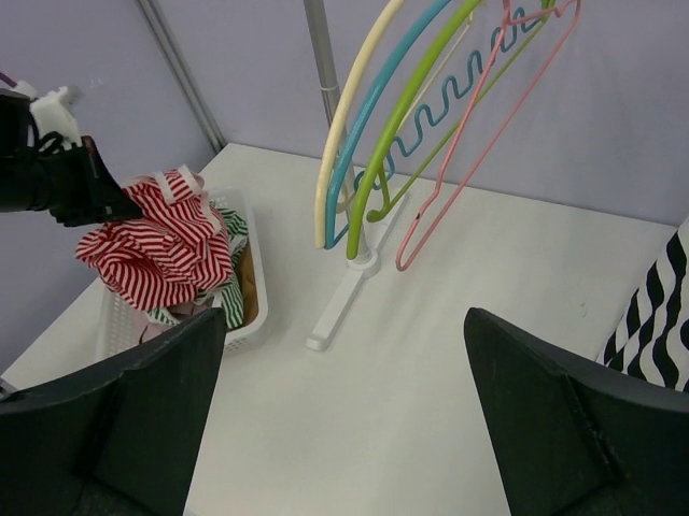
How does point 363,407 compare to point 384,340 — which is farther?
point 384,340

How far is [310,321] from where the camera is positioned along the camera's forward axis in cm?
70.5

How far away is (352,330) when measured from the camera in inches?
26.84

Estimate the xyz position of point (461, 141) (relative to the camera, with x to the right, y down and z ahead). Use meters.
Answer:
(0.205, -0.221, 0.766)

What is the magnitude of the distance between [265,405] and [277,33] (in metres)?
0.648

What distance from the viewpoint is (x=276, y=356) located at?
67.7cm

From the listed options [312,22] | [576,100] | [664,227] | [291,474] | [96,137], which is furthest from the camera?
[96,137]

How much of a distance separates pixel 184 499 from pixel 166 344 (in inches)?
1.78

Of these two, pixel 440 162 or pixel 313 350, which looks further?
pixel 440 162

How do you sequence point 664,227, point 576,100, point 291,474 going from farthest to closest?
1. point 664,227
2. point 576,100
3. point 291,474

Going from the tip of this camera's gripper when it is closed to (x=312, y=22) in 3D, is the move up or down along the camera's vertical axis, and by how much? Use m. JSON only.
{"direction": "up", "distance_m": 0.262}

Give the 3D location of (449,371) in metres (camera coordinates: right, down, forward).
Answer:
(0.146, 0.158, 0.609)

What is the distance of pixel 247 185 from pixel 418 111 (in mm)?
433

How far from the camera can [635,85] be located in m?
0.565

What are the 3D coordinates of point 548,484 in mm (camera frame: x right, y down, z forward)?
(42, 47, 88)

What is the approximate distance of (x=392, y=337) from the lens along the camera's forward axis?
0.660 m

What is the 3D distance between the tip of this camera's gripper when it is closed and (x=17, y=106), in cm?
43.0

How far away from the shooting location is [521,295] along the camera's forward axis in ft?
2.186

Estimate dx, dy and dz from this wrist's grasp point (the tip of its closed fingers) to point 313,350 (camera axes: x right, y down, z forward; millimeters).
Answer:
(-54, 121, 521)

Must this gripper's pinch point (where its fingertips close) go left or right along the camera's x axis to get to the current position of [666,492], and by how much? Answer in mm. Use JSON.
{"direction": "right", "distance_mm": 47}

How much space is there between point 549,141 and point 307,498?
64.8 cm

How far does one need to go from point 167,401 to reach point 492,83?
649 millimetres

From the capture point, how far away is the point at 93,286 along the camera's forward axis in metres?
0.853

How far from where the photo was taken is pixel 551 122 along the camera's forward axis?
0.659 meters

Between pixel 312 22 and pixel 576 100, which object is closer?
pixel 312 22

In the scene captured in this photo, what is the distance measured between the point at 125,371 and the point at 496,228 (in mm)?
746

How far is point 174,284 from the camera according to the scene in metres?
0.610
